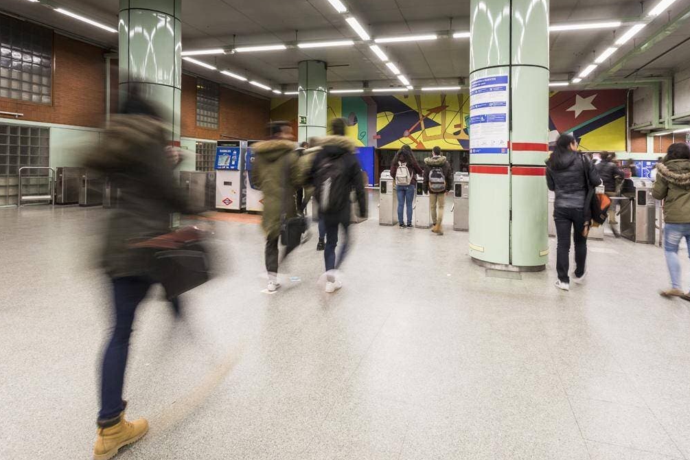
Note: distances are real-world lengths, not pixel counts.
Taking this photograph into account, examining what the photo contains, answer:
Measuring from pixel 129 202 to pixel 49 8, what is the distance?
12.4 meters

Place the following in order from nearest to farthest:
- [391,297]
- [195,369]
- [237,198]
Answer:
[195,369] < [391,297] < [237,198]

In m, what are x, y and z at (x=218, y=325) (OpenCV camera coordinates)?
(-0.93, 0.70, 3.15)

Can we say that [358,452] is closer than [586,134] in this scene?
Yes

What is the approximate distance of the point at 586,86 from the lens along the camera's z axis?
17.8 meters

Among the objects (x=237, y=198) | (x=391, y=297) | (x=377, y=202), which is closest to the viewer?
(x=391, y=297)

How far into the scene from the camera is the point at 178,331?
9.74 ft

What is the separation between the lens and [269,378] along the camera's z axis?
2345 mm

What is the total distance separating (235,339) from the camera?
9.49 ft

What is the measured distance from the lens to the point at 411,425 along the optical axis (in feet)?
6.35

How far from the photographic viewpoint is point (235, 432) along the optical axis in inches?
72.9

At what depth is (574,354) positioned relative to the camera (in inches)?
108

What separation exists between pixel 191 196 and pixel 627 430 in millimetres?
2161

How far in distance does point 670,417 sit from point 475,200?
11.9ft

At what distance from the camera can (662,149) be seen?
18.2 m

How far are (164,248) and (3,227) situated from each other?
8310 millimetres

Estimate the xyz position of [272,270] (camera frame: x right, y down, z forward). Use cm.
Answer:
(-69, 39, 406)

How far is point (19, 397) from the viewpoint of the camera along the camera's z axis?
209cm

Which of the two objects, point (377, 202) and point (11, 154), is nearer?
point (11, 154)

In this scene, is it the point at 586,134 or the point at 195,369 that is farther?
the point at 586,134

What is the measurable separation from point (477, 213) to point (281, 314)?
301cm

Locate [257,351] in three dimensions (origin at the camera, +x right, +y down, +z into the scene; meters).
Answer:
(-0.55, 0.77, 2.70)

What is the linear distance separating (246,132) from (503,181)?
18364mm
